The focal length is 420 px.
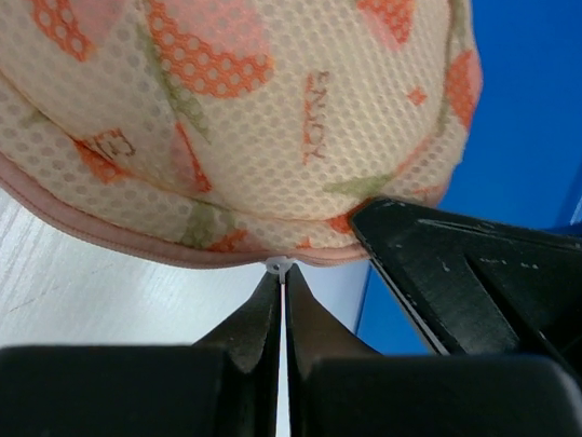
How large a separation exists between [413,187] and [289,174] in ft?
0.14

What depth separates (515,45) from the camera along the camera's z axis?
0.23m

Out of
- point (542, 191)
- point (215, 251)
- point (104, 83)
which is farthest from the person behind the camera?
point (542, 191)

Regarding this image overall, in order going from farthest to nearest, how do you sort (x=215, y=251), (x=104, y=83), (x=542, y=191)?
(x=542, y=191), (x=215, y=251), (x=104, y=83)

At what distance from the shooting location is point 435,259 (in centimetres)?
12.9

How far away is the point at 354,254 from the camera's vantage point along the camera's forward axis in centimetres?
13.2

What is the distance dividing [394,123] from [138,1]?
75 mm

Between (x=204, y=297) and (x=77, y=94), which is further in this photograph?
(x=204, y=297)

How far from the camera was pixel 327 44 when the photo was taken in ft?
0.36

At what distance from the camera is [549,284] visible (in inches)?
5.13

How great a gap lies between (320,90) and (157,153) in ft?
0.15

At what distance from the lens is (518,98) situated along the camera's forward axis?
0.23 metres

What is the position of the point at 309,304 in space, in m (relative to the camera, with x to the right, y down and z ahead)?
(0.005, 0.021, 0.105)

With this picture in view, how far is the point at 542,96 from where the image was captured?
8.72 inches

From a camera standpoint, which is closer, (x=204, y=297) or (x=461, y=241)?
(x=461, y=241)

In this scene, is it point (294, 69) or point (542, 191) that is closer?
point (294, 69)

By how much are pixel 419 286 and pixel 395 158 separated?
40 mm

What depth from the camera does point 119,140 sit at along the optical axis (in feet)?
0.35

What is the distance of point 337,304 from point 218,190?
0.784 ft

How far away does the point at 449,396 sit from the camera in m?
0.03

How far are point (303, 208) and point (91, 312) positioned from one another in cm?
12.4

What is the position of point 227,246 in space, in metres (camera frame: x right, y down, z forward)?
(-0.019, 0.008, 0.128)

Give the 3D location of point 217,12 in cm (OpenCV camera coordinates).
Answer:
(-1.7, -4.9, 9.9)
